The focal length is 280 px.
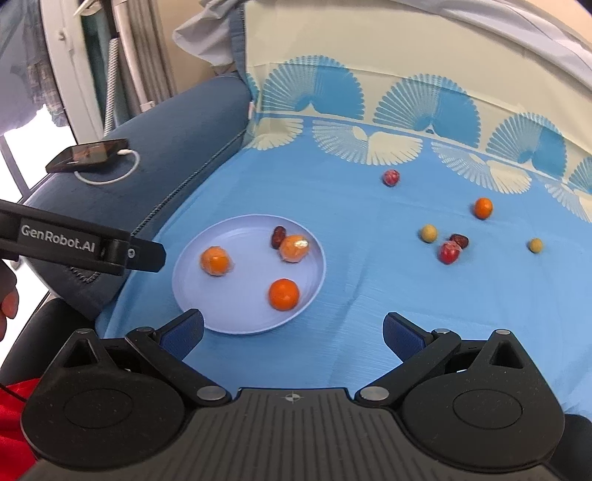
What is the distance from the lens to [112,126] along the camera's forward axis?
652 mm

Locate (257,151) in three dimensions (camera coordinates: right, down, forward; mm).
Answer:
(-84, -225, 611)

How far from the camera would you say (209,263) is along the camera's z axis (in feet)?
1.103

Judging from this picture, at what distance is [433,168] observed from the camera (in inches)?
20.13

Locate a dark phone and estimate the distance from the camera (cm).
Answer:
(87,154), 32.1 cm

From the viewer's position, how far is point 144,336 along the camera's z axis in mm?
82

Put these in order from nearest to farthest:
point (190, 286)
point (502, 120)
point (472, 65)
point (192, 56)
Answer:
point (190, 286), point (472, 65), point (502, 120), point (192, 56)

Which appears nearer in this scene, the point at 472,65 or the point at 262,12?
the point at 472,65

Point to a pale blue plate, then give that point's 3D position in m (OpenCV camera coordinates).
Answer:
(229,322), at (-0.074, 0.085, 0.306)

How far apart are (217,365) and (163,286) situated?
142 mm

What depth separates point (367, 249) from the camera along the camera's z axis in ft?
1.247

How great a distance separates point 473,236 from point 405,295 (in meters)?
0.178

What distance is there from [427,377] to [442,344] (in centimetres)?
1.9

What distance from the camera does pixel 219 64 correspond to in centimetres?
64.7

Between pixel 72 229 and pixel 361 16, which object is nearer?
pixel 72 229

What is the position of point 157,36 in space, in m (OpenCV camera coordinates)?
(-0.519, -0.805, 0.720)

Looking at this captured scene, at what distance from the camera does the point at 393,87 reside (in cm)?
53.6

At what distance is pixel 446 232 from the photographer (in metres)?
0.389

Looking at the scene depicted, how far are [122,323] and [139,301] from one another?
41 mm
